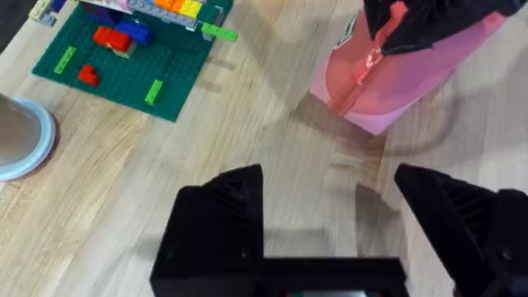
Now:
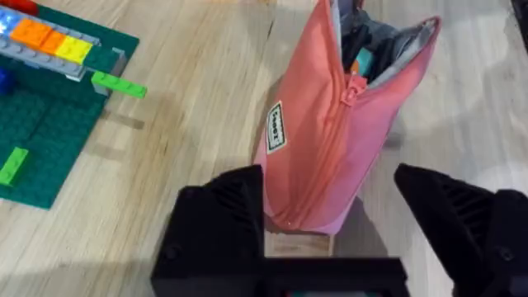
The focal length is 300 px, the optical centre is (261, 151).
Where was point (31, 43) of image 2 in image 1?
[165, 5]
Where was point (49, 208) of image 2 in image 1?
[174, 121]
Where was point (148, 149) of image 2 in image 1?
[238, 85]
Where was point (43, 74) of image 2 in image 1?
[169, 30]
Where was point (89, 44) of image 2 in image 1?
[200, 4]
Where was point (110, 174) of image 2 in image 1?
[212, 101]
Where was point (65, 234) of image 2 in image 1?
[184, 139]
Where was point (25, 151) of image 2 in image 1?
[161, 82]
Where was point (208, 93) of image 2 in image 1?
[285, 41]
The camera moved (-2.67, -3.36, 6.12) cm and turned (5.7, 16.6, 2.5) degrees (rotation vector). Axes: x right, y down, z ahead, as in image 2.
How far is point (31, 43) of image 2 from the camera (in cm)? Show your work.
In image 1: (165, 5)
Lens distortion: small
Corrected for the turn = (165, 5) rotated by (-5.7, -16.6, -2.5) degrees = (57, 28)
Shift in x = 57 − 31 = 26 px
Pixels from centre = 57 − 261 = -204 px
Depth = (focal length × move right − pixels from centre × move ahead) ÷ shift = (300 × (-2.67) − (-204) × 6.12) ÷ 26 = (-801 − (-1248.48)) ÷ 26 = 447.48 ÷ 26 = 17.2 cm
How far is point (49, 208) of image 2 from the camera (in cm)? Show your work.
In image 1: (174, 121)
Lens distortion: small
Corrected for the turn = (174, 121) rotated by (-5.7, -16.6, -2.5) degrees = (68, 155)
Shift in y = 155 − 208 = -53 px
Pixels from centre = 155 − 151 = 4 px
Depth = (focal length × move down − pixels from centre × move ahead) ÷ shift = (300 × (-3.36) − 4 × 6.12) ÷ (-53) = (-1008 − 24.48) ÷ (-53) = -1032.48 ÷ (-53) = 19.5 cm
